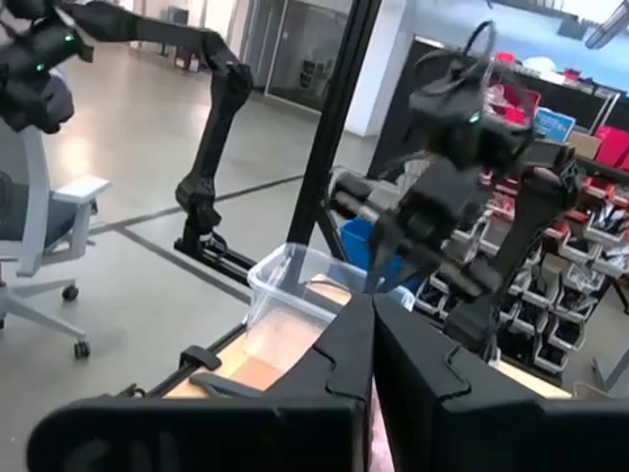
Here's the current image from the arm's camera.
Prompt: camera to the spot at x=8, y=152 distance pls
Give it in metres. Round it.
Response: 1.3m.

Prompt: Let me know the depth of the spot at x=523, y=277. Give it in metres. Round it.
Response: 2.2m.

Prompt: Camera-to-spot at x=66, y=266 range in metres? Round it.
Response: 2.2m.

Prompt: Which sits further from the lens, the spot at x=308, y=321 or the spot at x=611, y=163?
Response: The spot at x=611, y=163.

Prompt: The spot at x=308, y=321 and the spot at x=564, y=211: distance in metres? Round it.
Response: 0.4m.

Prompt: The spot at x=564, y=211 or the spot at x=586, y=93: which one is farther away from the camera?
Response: The spot at x=586, y=93.

